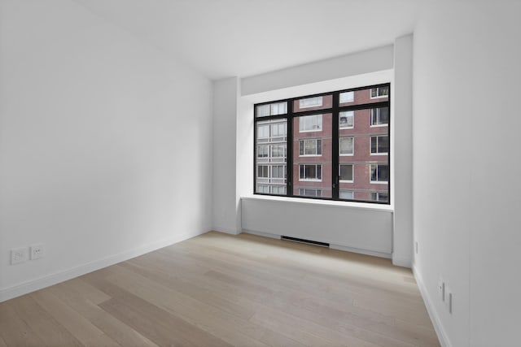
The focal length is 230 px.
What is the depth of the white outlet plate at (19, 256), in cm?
187.7
